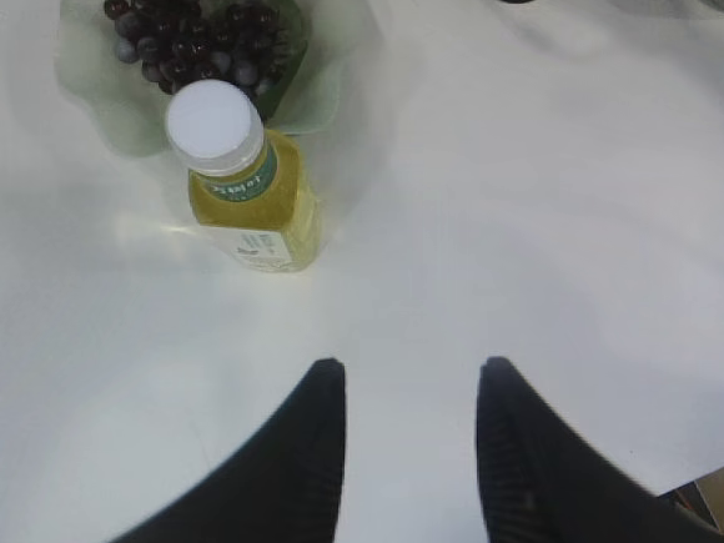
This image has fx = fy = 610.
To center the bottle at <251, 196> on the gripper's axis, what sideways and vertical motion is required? Aligning the claw with the bottle at <251, 196> in the tool frame takes 8.1 cm left and 2.2 cm down.
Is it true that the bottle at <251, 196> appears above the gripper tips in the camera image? Yes.
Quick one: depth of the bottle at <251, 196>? Along the camera's viewing axis, the bottle at <251, 196> is 32.0 cm out.
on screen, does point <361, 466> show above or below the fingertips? In the photo, point <361, 466> is below the fingertips.
